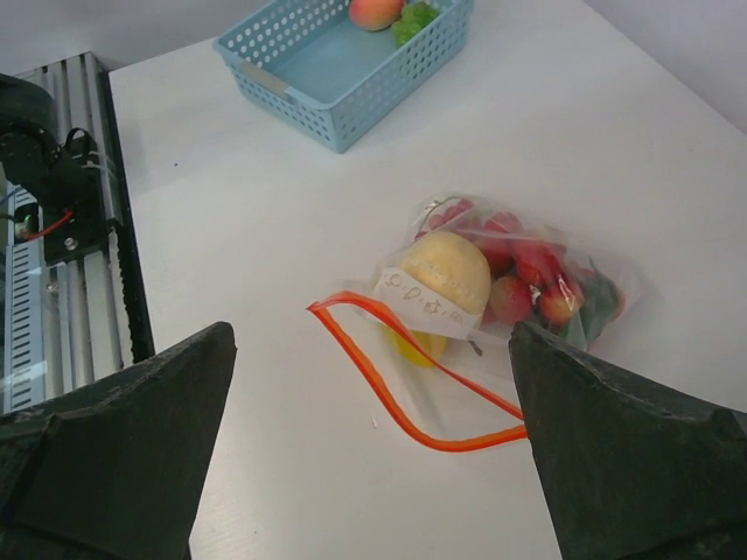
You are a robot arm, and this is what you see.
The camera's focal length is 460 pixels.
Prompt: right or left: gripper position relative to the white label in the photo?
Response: left

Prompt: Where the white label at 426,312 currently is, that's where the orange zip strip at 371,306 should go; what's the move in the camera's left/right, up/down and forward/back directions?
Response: right: 4.0 centimeters, then down: 0.7 centimeters, then forward: 4.1 centimeters

